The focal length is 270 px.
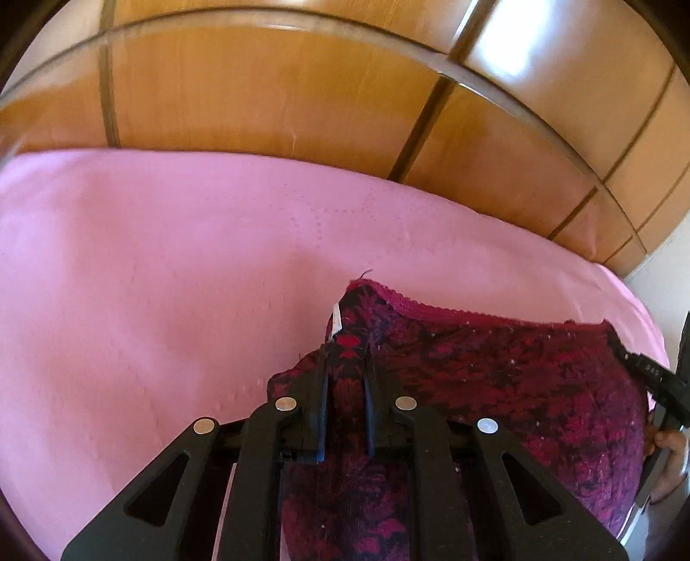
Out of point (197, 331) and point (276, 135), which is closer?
point (197, 331)

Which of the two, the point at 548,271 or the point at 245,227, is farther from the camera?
the point at 548,271

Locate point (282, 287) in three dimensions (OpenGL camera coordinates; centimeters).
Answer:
(-3.7, 0.0, -15.5)

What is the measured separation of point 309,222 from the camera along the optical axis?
191 millimetres

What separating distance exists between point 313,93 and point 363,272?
7.98 inches

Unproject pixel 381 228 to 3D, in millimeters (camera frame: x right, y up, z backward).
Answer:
(29, 49, -211)

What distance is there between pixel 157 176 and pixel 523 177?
1.480 ft

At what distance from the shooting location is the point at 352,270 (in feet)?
0.585

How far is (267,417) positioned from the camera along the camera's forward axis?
68 millimetres

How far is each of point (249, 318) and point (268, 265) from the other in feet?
0.126

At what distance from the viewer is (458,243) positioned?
0.777 ft

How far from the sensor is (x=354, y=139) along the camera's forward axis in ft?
0.893

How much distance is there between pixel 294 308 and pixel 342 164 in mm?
223

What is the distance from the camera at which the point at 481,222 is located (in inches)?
11.25

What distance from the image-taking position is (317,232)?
7.37 inches

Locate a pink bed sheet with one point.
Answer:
(151, 268)

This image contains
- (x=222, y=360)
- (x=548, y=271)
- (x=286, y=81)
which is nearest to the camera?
(x=222, y=360)

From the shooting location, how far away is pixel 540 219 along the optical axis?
367 millimetres

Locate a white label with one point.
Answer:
(335, 322)

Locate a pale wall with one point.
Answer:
(664, 268)
